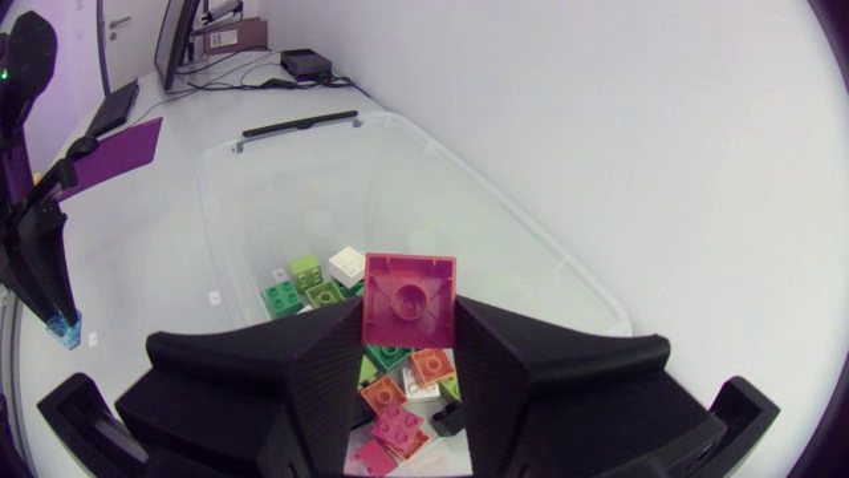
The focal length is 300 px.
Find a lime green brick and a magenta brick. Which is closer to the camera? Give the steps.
Lime green brick: pixel (305, 267), depth ≈ 30.3 cm
Magenta brick: pixel (407, 300), depth ≈ 9.8 cm
Compare the depths: 9.8 < 30.3
Closer: magenta brick
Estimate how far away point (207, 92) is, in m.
0.687
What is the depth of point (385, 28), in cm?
64.8
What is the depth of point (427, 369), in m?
0.238
